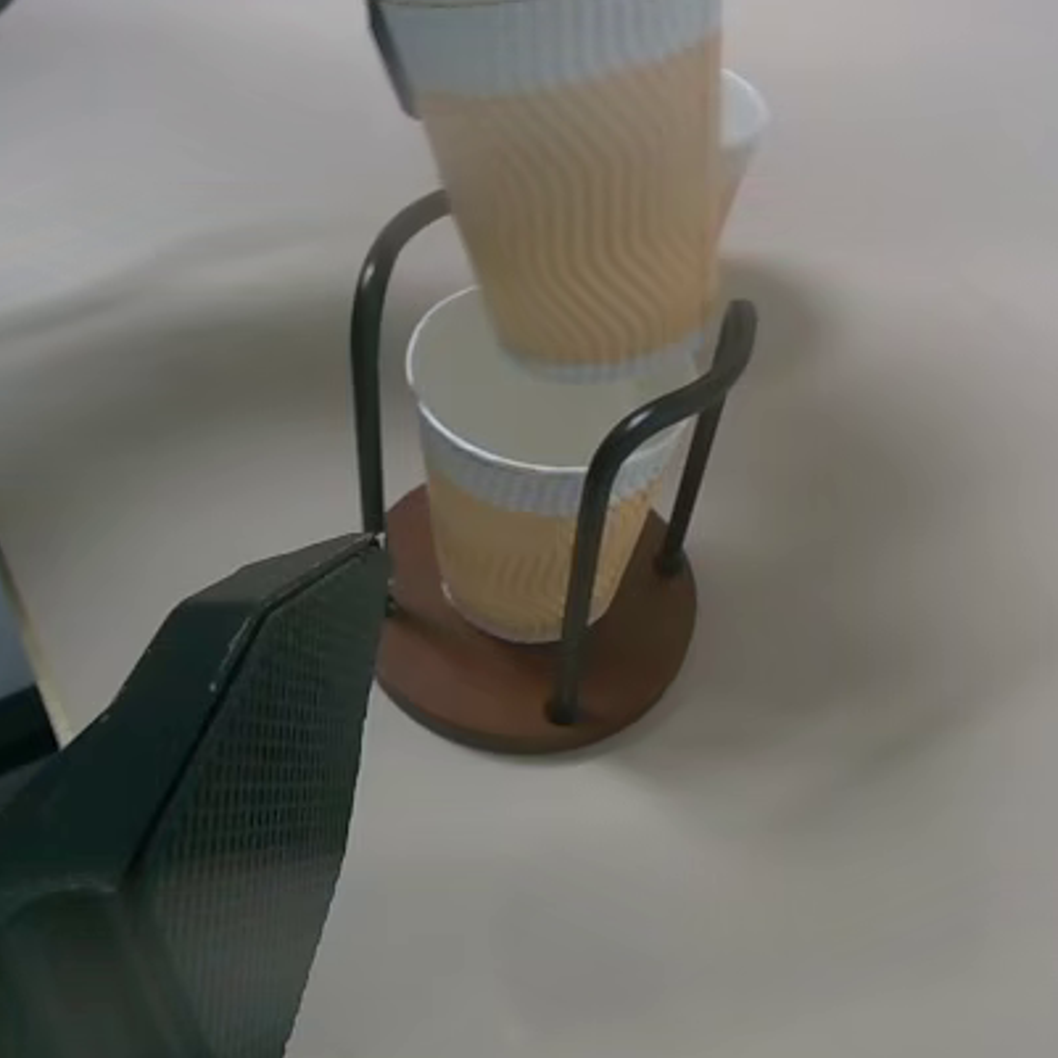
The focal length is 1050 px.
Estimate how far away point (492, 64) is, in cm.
18.6
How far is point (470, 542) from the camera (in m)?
0.26
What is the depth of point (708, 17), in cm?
19.8
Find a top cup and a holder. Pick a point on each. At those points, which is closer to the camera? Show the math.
Top cup: at (565, 80), depth ≈ 18.8 cm
Holder: at (494, 695), depth ≈ 29.1 cm
Compare the depths: 18.8 < 29.1
Closer: top cup
